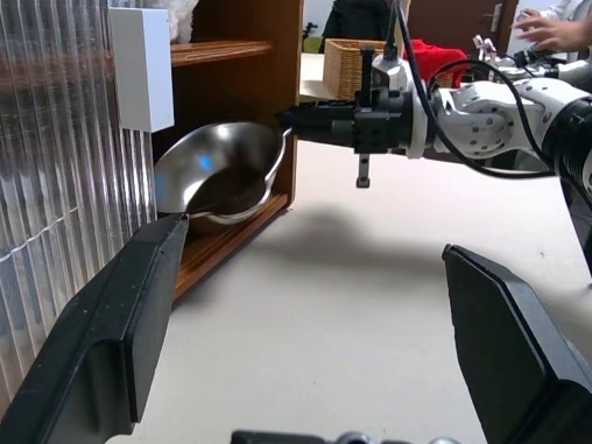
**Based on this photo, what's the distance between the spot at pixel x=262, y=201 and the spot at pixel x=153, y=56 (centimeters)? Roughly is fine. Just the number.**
16

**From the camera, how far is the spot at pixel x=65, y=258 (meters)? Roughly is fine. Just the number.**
0.21

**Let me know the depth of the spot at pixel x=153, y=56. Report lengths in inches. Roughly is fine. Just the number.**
8

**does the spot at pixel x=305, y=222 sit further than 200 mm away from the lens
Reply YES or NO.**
YES

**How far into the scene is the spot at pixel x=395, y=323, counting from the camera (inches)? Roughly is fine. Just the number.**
12

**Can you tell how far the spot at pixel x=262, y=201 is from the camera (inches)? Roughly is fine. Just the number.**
14

